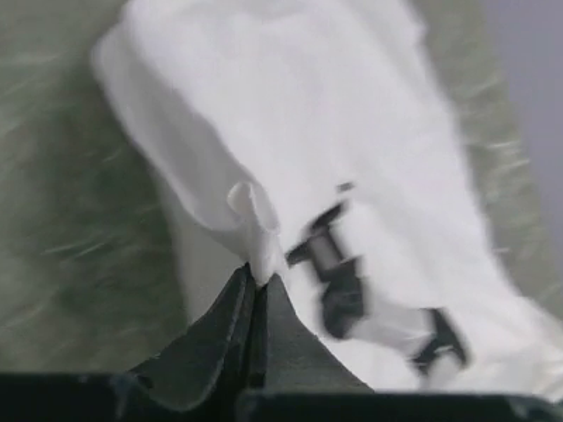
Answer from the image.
Which has the lower depth value, the spot at <149, 267> or the spot at <276, 296>?
Answer:
the spot at <276, 296>
What's the distance between the spot at <149, 267> and the spot at <276, 296>?
Answer:
about 22.3cm
Depth check: which is nearer the camera, the spot at <355, 239> or the spot at <35, 30>?
Answer:
the spot at <35, 30>
The spot at <249, 144> is it farther from camera than the spot at <532, 282>? Write 1 for yes and 0 for no.
Answer:
0
Is the camera more than 62cm away from the spot at <283, 229>? Write 1 for yes and 0 for no.
Answer:
0
